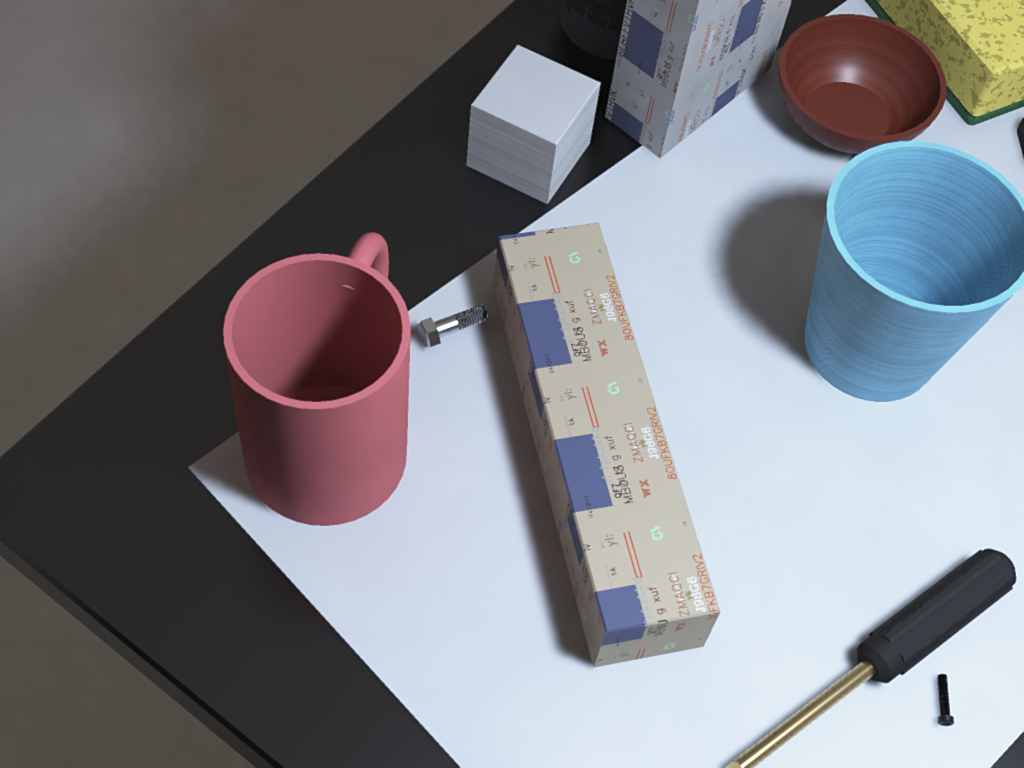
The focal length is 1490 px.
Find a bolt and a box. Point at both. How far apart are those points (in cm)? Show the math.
Bolt: at (449, 325), depth: about 66.4 cm
Box: at (602, 448), depth: about 60.5 cm
Difference in the image plane: about 8.3 cm
Depth difference = 66.4 - 60.5 = 5.9 cm
Distance = sqrt(difference in the image plane^2 + depth difference^2) = sqrt(8.3^2 + 5.9^2) = 10.2 cm
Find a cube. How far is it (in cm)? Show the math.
Location: (531, 123)
Edges: (502, 182), (558, 64)
Apparent size = sqrt((558 - 502)^2 + (182 - 64)^2) = 131 px
Physical size: about 6.2 cm
Distance from the camera = focal length * physical size / apparent size = 1490 * 6.2 / 131 = 70.5 cm
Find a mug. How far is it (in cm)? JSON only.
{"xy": [321, 357], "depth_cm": 63.1}
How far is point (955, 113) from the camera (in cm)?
76.7
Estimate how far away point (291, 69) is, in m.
1.783
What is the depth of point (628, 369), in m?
0.626
